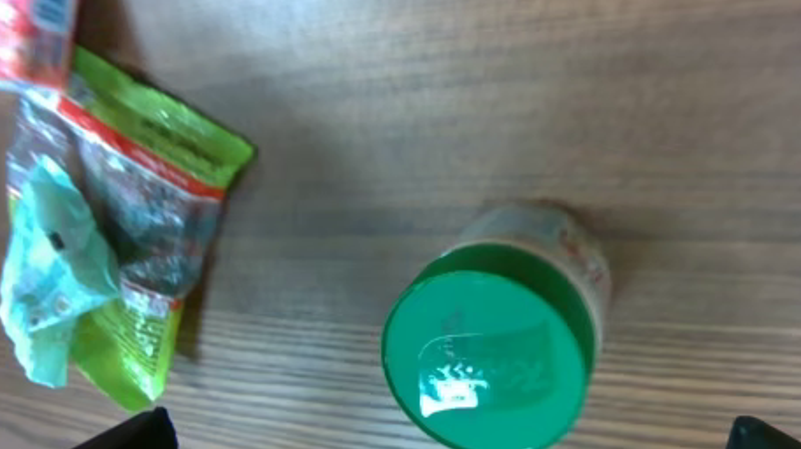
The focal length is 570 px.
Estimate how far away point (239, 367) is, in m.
0.327
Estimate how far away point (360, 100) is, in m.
0.252
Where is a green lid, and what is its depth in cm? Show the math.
Pixel: (487, 342)
Endpoints: (405, 293), (579, 409)
Size in pixels = sqrt((579 - 405)**2 + (409 - 293)**2) = 209 px
Real size ~ 6.1 cm
Distance from the camera = focal length * real size / size in pixels = 570 * 6.1 / 209 = 16.6 cm
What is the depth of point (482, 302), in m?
0.164
